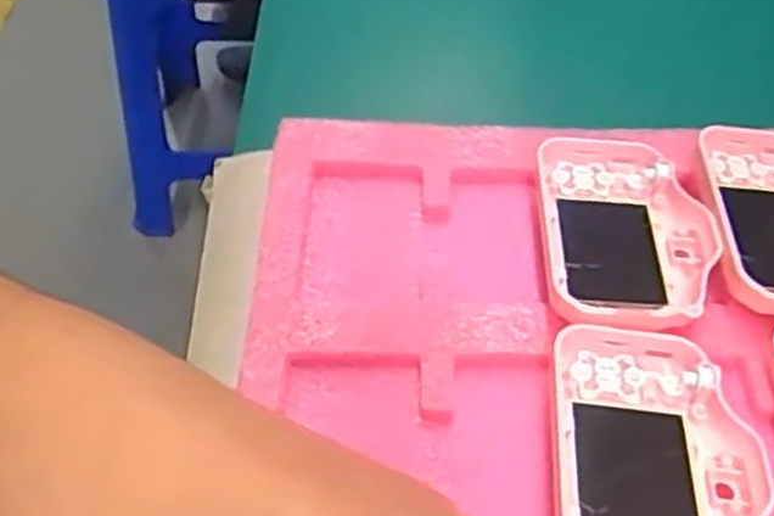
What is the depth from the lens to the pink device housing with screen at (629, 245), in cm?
31.4
